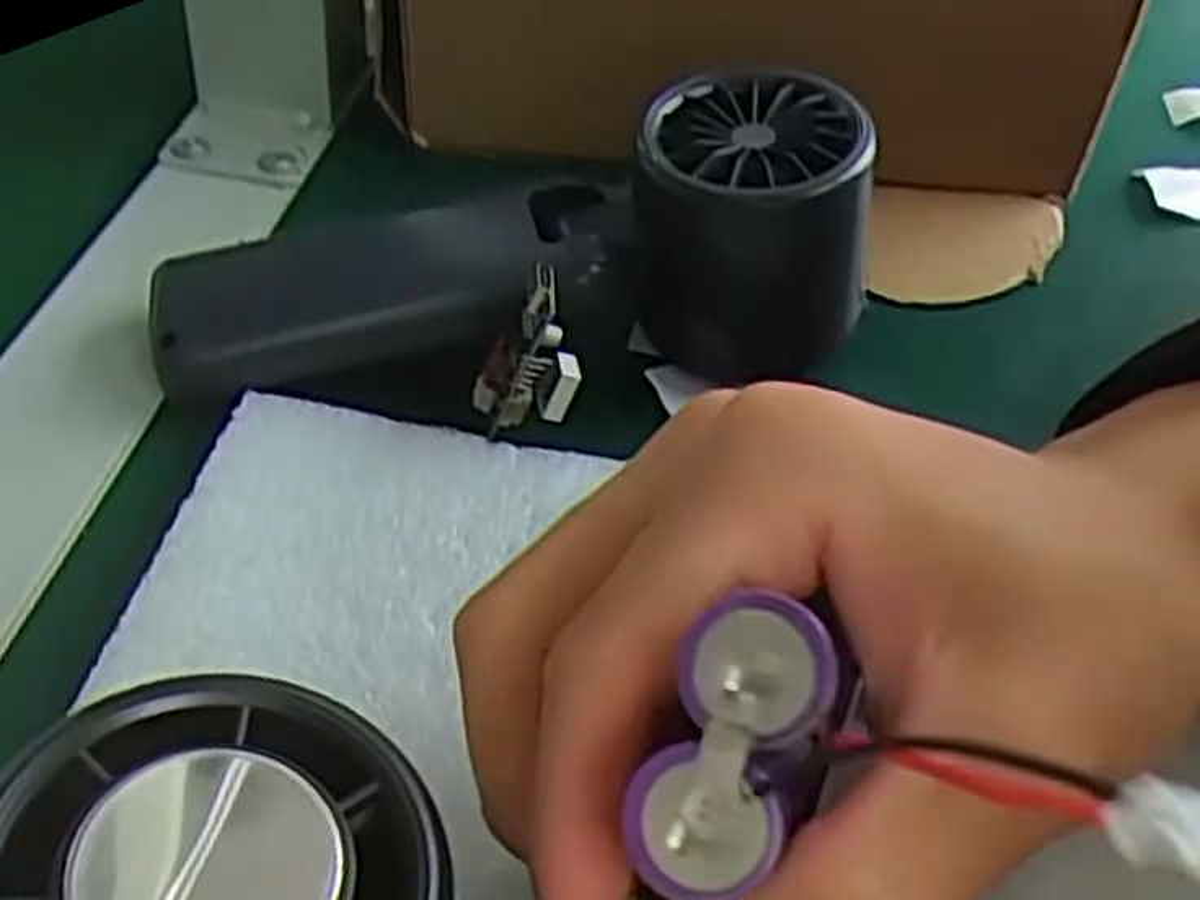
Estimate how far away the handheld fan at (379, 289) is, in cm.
29.8
